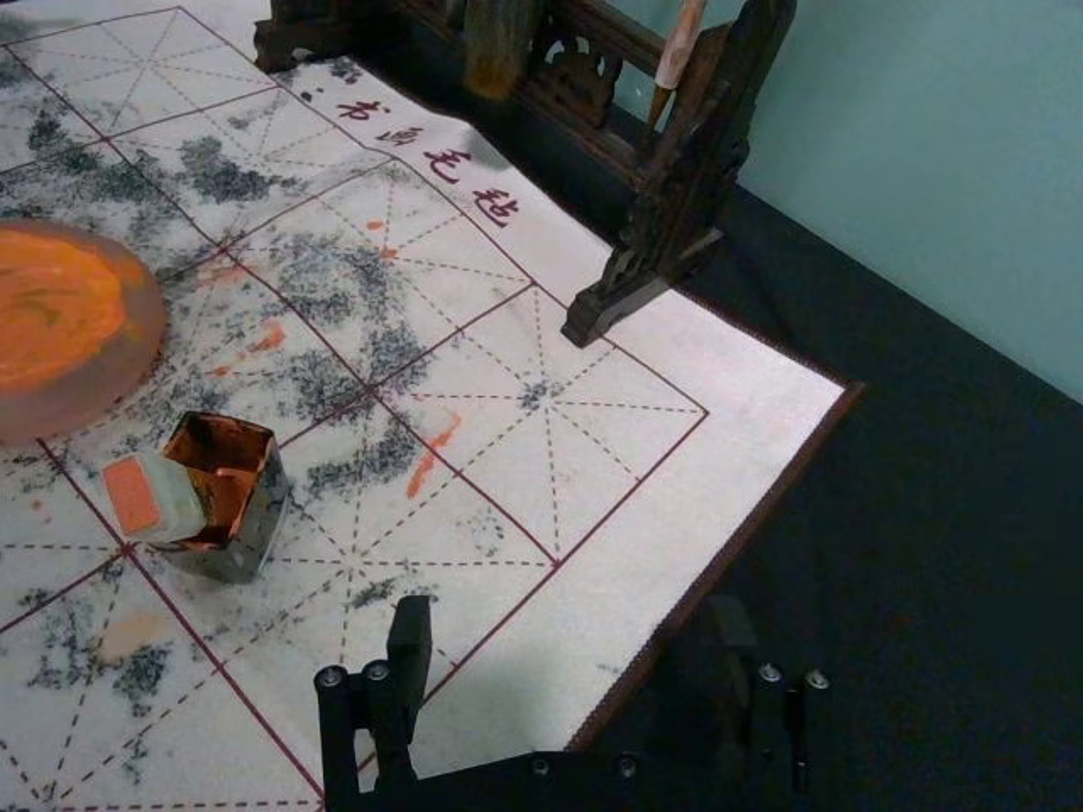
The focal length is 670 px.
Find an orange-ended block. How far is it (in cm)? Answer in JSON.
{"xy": [129, 489], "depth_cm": 14.0}
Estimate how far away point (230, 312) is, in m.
0.270
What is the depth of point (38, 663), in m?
0.188
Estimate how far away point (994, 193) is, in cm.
30.8
